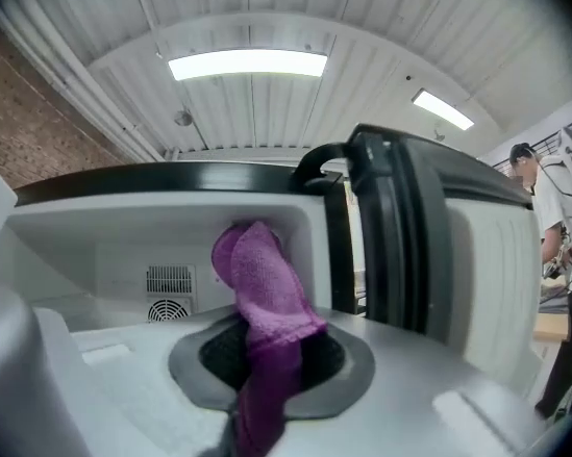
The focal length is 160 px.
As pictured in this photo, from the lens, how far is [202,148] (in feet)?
6.843

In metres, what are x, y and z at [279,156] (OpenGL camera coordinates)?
(-0.086, 1.109, -2.296)

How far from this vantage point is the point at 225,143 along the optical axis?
2059 millimetres

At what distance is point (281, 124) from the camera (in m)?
1.821

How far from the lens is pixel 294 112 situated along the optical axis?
1.646m

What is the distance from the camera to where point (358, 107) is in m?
1.555

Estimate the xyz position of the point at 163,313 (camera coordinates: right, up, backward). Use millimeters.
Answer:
(-185, -132, -182)

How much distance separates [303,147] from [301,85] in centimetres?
108.8

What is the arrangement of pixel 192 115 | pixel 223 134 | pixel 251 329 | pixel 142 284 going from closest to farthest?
pixel 251 329 → pixel 142 284 → pixel 192 115 → pixel 223 134

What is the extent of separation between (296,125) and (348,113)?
685 mm

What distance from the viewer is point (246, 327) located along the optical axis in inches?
3.19

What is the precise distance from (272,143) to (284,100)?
0.778 meters

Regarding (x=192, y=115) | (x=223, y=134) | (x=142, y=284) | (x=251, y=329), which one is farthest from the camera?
(x=223, y=134)

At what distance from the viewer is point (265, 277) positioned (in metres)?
0.083

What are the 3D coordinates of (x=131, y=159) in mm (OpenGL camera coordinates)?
(-2032, 926, -1435)

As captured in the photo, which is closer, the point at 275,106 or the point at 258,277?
the point at 258,277

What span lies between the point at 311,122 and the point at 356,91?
2.231ft

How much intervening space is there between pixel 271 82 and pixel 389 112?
4.986 ft

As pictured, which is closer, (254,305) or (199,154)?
(254,305)

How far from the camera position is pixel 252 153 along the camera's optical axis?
7.347 feet

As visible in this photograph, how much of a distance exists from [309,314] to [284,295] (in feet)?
0.057

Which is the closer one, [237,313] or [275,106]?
[237,313]

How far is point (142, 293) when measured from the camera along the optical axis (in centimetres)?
17.8
